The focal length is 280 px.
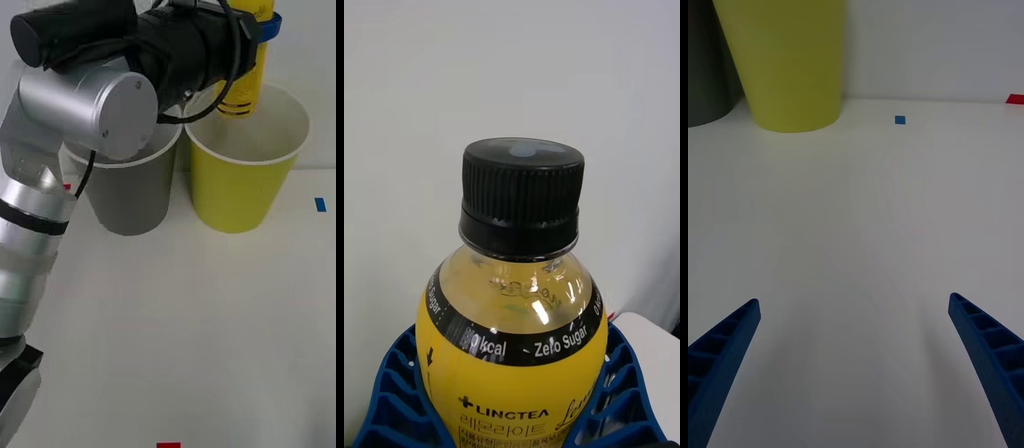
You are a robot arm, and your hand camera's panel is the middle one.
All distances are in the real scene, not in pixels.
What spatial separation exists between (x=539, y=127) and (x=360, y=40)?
15.7 cm

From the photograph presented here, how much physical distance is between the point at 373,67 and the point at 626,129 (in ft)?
1.04

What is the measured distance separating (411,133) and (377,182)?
40mm

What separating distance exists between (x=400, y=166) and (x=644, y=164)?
39.2cm

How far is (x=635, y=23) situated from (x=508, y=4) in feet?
0.57

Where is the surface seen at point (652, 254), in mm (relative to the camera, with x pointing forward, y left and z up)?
(662, -343, -70)

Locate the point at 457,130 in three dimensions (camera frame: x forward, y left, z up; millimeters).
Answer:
(206, 40, 71)

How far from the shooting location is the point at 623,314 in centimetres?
67.8

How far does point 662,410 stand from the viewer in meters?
0.48

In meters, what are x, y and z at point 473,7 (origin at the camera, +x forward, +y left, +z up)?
(0.181, 0.025, 0.145)

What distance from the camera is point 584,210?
375mm

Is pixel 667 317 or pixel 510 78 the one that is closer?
pixel 510 78

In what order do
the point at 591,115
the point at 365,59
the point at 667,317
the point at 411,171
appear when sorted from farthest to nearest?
the point at 667,317 → the point at 591,115 → the point at 411,171 → the point at 365,59

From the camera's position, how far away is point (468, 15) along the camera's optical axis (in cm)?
18.1

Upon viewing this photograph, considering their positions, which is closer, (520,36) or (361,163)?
(361,163)

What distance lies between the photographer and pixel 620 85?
0.32 meters

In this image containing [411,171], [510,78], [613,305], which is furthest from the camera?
[613,305]

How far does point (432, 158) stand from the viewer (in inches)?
7.90

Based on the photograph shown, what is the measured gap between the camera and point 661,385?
1.716ft

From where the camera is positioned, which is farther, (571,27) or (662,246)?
(662,246)

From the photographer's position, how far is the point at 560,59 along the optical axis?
246mm

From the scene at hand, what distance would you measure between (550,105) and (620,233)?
0.30 metres

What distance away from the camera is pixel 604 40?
0.27m
